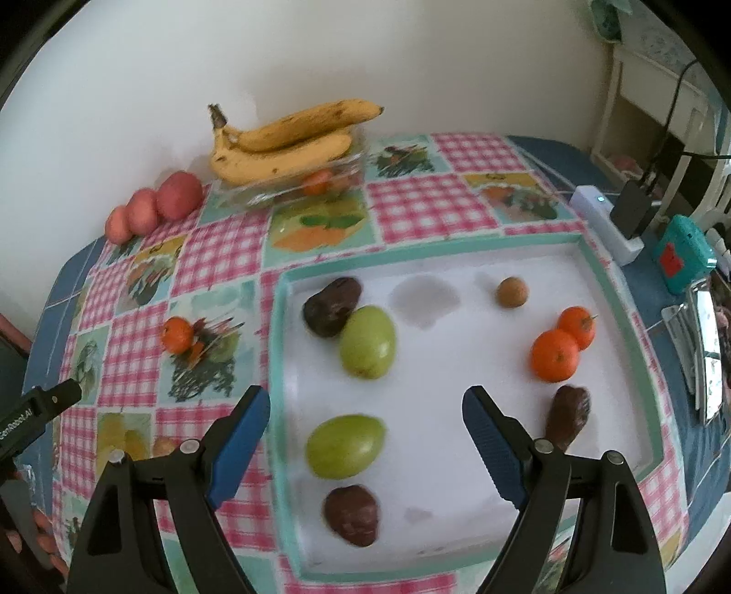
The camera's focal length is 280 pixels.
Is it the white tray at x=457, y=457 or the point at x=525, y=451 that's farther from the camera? white tray at x=457, y=457
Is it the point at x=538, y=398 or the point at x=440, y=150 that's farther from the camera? point at x=440, y=150
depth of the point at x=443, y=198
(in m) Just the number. 0.287
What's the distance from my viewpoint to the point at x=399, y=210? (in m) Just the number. 0.281
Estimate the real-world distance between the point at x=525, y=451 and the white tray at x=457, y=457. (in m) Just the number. 0.114
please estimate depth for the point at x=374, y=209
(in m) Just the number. 0.287
